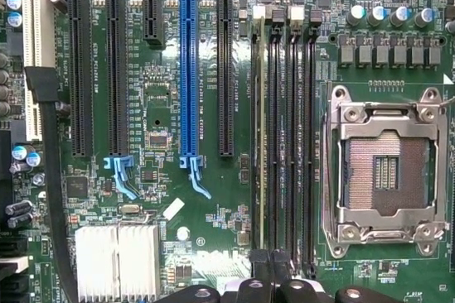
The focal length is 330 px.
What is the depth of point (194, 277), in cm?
19.3
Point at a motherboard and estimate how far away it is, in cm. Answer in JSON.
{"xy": [248, 104], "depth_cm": 19.0}
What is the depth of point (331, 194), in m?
0.19
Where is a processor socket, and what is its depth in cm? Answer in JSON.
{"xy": [384, 150], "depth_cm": 19.2}
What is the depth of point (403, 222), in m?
0.19
